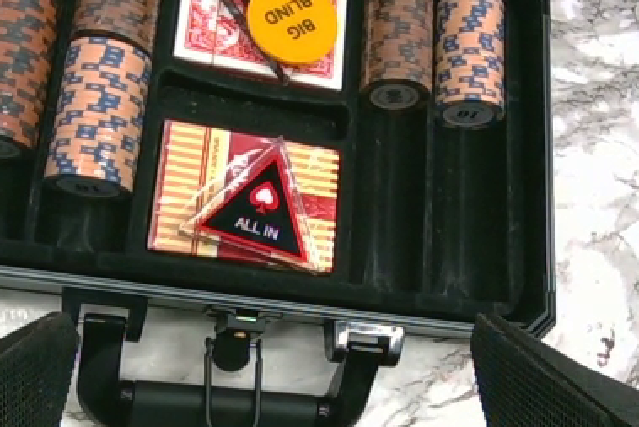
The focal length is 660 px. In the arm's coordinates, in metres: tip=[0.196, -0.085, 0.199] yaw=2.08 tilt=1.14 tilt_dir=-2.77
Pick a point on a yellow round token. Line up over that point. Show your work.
Yellow round token: at (290, 12)
Going straight down, the gripper lands at: (176, 374)
Gap right in the picture ≈ 0.044 m
Gap up in the picture ≈ 0.182 m
Picture right, in the arm's axes = (cos(yaw), sin(yaw)) = (cos(2.08), sin(2.08)) = (-0.487, 0.873)
Picture up, in the arm's axes = (-sin(yaw), cos(yaw)) = (-0.873, -0.487)
Move = gap right * picture right + gap up * picture up = 0.044 * (-0.487, 0.873) + 0.182 * (-0.873, -0.487) = (-0.180, -0.050) m
Target = tip + move = (0.196, -0.085) + (-0.180, -0.050) = (0.016, -0.135) m
Length of the move = sqrt((-0.180)^2 + (-0.050)^2) = 0.187 m
Already lined up (within 0.02 m)? 0.187 >= 0.02, so no
